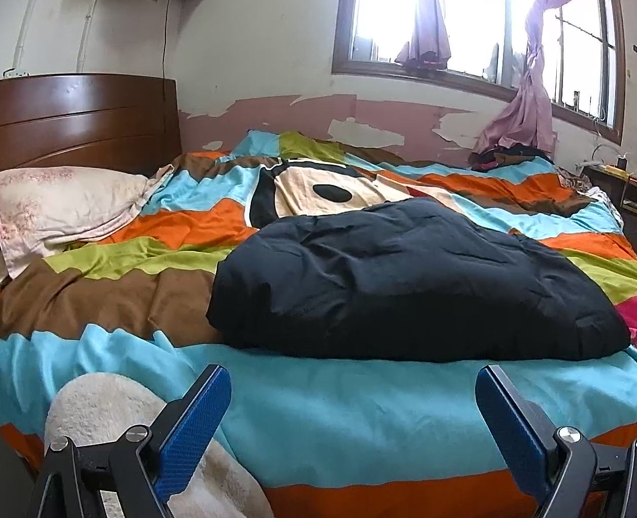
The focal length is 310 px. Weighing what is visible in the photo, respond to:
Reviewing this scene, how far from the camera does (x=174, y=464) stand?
0.216ft

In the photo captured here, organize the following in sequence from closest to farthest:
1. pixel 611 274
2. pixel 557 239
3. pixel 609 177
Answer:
pixel 611 274, pixel 557 239, pixel 609 177

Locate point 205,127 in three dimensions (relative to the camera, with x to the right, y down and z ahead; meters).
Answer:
(-0.640, -0.733, 1.543)

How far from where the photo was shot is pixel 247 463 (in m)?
0.20

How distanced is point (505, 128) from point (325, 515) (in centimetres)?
167.1

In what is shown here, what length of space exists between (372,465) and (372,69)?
1578 millimetres

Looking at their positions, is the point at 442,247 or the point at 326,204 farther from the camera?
the point at 326,204

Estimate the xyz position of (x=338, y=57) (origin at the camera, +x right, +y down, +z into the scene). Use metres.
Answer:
(0.071, -1.005, 1.310)

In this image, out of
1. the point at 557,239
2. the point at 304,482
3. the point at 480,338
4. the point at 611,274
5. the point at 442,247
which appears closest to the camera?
the point at 304,482

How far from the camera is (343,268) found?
0.31 m

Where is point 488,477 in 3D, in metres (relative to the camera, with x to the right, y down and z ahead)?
(0.132, 0.173, 0.174)

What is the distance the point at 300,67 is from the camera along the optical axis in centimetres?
135.7

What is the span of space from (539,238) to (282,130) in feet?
4.19

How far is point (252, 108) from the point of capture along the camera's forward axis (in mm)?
1475

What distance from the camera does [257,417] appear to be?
22.5cm

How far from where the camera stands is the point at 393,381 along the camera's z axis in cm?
24.7

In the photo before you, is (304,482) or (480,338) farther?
(480,338)

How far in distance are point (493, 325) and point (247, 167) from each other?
84.6cm

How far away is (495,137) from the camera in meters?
1.29

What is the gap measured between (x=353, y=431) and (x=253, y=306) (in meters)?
0.14

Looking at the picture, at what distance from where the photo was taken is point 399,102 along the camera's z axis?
136.0cm

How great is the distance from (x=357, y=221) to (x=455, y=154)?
4.259 feet

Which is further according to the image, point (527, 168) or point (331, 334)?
point (527, 168)
